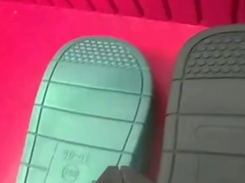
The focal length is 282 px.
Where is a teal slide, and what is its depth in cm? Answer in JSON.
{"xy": [80, 134], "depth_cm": 22.5}
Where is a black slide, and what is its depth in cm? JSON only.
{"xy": [237, 134], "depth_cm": 16.9}
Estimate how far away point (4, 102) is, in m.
0.373
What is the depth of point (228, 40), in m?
0.179
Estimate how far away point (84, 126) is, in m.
0.227
